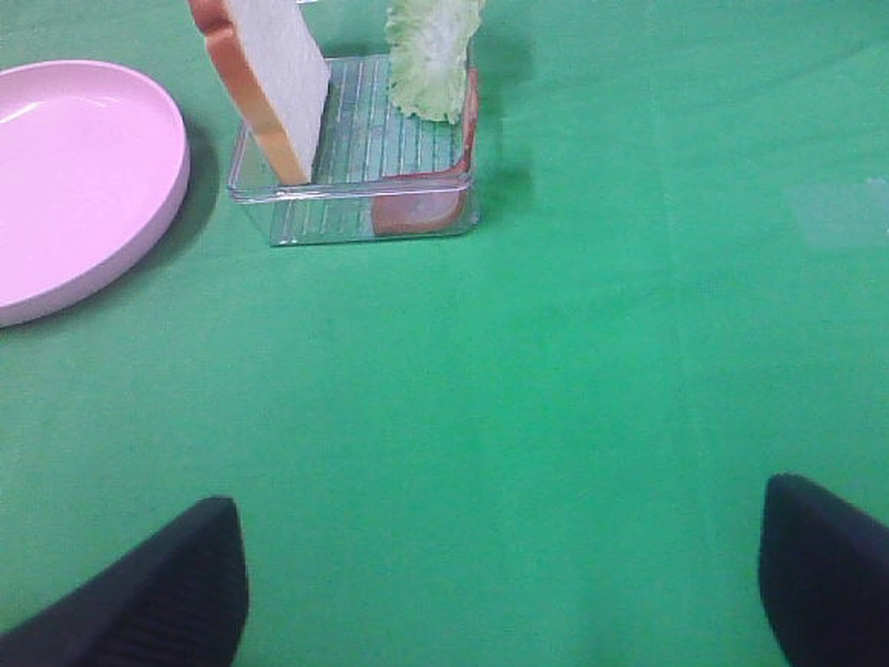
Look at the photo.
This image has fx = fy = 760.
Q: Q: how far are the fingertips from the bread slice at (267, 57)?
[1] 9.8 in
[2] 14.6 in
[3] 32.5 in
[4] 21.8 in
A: 2
